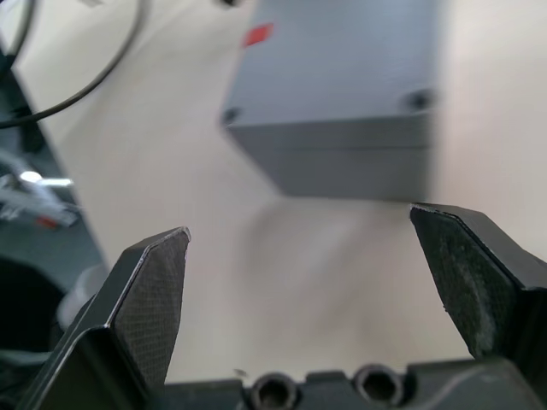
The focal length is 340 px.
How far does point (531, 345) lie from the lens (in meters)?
0.060

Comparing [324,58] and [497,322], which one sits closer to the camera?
[497,322]

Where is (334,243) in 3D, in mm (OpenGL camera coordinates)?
(26, -17, -147)

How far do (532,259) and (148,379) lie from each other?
0.265 ft

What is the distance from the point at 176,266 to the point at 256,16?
0.101 metres

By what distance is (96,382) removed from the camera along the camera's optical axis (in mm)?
60

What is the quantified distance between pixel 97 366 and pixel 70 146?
24.8 cm

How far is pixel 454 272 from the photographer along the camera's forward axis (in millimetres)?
80

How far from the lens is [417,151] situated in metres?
0.107

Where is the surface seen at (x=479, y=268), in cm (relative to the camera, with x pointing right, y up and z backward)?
(4.3, -1.3, -6.9)

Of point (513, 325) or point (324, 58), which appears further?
point (324, 58)

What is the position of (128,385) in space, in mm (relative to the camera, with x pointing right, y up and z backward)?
(-29, -35, -64)

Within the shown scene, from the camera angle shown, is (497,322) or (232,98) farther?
(232,98)

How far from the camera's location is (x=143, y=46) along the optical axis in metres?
0.283

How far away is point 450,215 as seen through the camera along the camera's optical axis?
0.082 meters

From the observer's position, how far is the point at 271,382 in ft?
0.189

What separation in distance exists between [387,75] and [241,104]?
0.048 meters

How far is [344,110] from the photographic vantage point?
0.325 ft

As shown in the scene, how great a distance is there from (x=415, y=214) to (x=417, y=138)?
0.024 m

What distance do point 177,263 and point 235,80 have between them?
0.221 feet

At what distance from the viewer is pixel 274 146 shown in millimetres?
124
